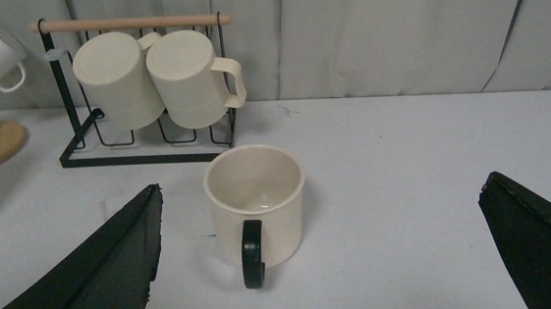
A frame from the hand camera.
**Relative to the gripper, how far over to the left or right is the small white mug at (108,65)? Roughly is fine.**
Left 18 cm.

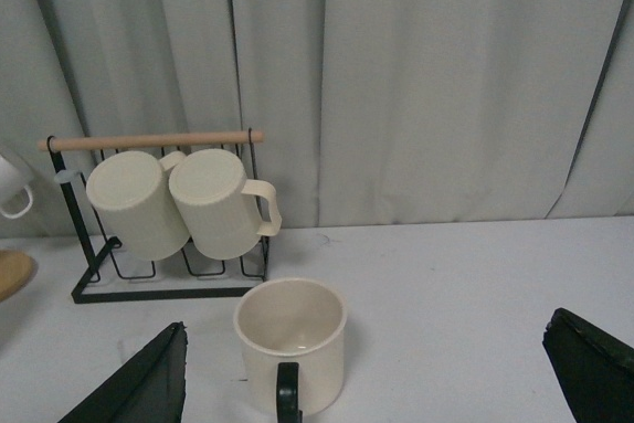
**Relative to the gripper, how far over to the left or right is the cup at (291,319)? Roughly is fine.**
Left 3 cm.

